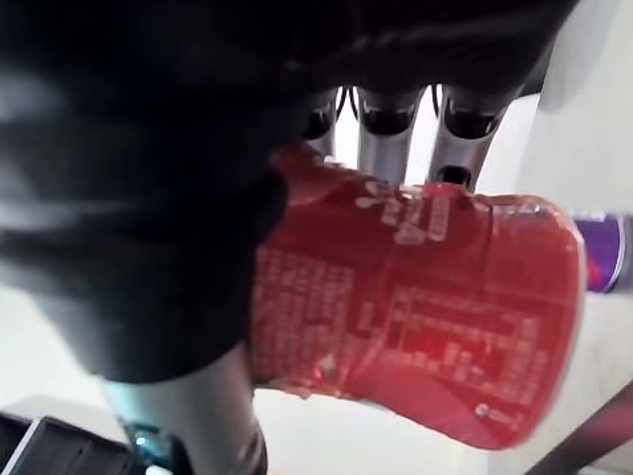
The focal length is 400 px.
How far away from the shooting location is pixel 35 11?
4.0 cm

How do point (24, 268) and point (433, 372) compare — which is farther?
point (433, 372)

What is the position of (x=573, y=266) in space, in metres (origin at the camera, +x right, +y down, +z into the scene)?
(0.055, 0.006, 0.086)

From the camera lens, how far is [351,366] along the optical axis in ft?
0.287

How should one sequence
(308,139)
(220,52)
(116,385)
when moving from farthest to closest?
(308,139)
(116,385)
(220,52)

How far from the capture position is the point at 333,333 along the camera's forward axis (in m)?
0.087

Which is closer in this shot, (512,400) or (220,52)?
(220,52)

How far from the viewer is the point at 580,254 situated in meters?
0.088

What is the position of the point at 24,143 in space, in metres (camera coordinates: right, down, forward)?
(-0.034, -0.011, 0.047)

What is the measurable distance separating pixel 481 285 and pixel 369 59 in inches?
1.96

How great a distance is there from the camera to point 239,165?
5.8 cm

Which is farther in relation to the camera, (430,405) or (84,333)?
(430,405)

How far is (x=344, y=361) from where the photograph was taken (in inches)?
3.44

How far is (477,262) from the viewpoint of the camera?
0.286ft

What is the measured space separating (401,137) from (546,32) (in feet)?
0.214

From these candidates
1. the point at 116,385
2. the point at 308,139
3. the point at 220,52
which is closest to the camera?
the point at 220,52

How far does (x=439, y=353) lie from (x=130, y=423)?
6.4 centimetres

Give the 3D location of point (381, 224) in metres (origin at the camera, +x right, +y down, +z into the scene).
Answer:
(0.015, -0.003, 0.091)

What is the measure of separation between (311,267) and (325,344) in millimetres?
17

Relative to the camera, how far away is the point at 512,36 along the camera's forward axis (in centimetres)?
7.3

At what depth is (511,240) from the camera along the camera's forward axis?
3.51 inches

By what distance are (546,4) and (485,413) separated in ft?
0.252
